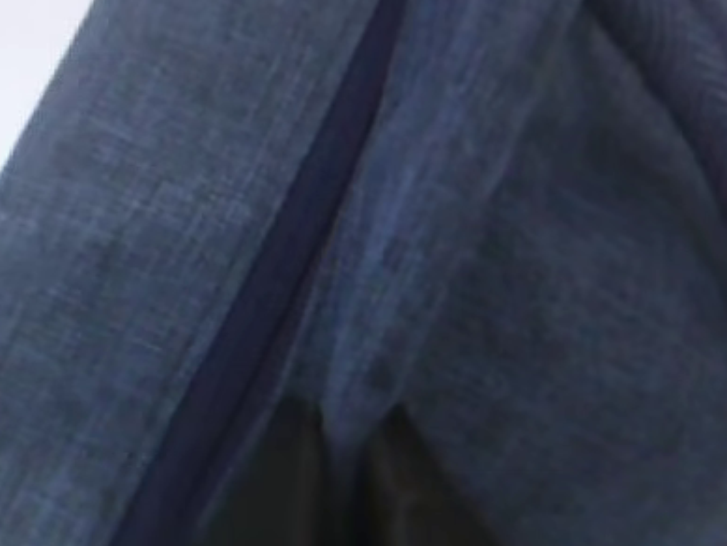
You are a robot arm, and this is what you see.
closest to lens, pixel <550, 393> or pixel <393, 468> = pixel <393, 468>
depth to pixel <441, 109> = 105 millimetres
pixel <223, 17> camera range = 111 millimetres
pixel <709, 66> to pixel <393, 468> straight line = 70 millimetres
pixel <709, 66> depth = 124 millimetres
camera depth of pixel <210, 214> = 106 millimetres
